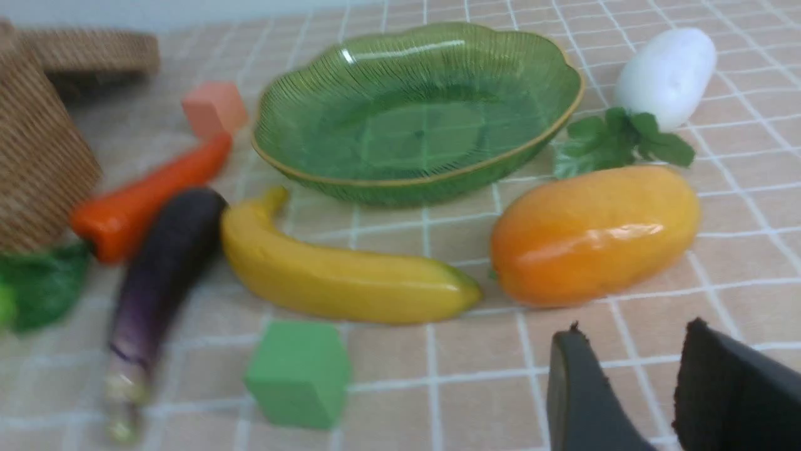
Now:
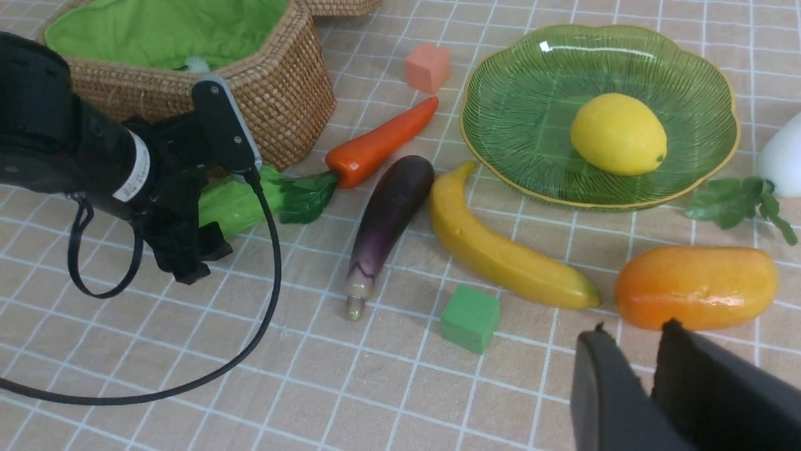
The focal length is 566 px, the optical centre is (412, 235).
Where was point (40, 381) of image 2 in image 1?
out of view
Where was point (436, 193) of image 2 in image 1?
[227, 222]
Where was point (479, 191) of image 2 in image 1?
[301, 221]
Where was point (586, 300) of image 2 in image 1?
[461, 294]
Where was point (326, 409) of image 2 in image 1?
out of view
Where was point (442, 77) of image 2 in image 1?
[237, 117]
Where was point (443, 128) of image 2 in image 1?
[244, 165]
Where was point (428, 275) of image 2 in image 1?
[236, 340]
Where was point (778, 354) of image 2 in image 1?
[740, 290]
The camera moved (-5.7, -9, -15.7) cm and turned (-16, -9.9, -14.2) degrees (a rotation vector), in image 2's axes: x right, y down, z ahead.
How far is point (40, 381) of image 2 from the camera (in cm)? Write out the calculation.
Same point in image 1: out of view, so can't triangulate
Depth by eye ≈ 48.0 cm
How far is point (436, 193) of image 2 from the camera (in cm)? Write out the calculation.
Same point in image 1: (227, 222)
Lens distortion: small
Corrected for the turn = (227, 222) rotated by (16, 9.9, 14.2) degrees = (352, 29)
Shift in y = 29 − 193 = -164 px
Pixels from centre = 29 − 235 = -206 px
Depth = (focal length × move down − pixels from centre × move ahead) / shift = (566 × (-9) − (-206) × (-15.7)) / (-164) = (-5094 − 3234.2) / (-164) = -8328.2 / (-164) = 50.8 cm
